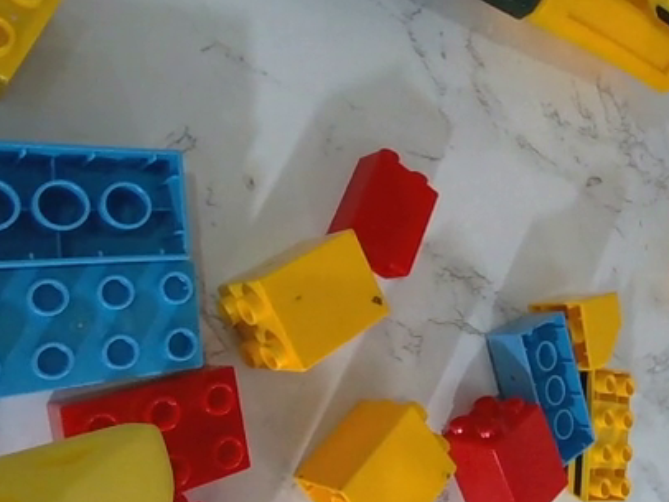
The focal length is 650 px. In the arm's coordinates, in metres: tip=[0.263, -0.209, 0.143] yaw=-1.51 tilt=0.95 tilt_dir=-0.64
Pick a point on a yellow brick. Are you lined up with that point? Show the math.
Yellow brick: pixel (378, 473)
Going straight down, the gripper lands at: (169, 411)
Offset right in the picture ~ 0.065 m
Offset up in the picture ~ -0.022 m
Picture right, in the arm's axes = (cos(yaw), sin(yaw)) = (cos(-1.51), sin(-1.51)) = (0.061, -0.998)
Picture up, in the arm's axes = (-sin(yaw), cos(yaw)) = (0.998, 0.061)
Move = offset right * picture right + offset up * picture up = 0.065 * (0.061, -0.998) + (-0.022) * (0.998, 0.061) = (-0.018, -0.066) m
Target = tip + move = (0.263, -0.209) + (-0.018, -0.066) = (0.245, -0.275) m
Distance to move = sqrt((-0.018)**2 + (-0.066)**2) = 0.068 m
Lined up (within 0.02 m)? 0.068 >= 0.02, so no
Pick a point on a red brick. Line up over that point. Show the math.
Red brick: pixel (508, 463)
Going straight down, the gripper lands at: (169, 411)
Offset right in the picture ~ 0.126 m
Offset up in the picture ~ -0.025 m
Picture right, in the arm's axes = (cos(yaw), sin(yaw)) = (cos(-1.51), sin(-1.51)) = (0.061, -0.998)
Picture up, in the arm's axes = (-sin(yaw), cos(yaw)) = (0.998, 0.061)
Move = offset right * picture right + offset up * picture up = 0.126 * (0.061, -0.998) + (-0.025) * (0.998, 0.061) = (-0.017, -0.127) m
Target = tip + move = (0.263, -0.209) + (-0.017, -0.127) = (0.246, -0.336) m
Distance to move = sqrt((-0.017)**2 + (-0.127)**2) = 0.128 m
Lined up before moving (within 0.02 m)? 0.128 >= 0.02, so no
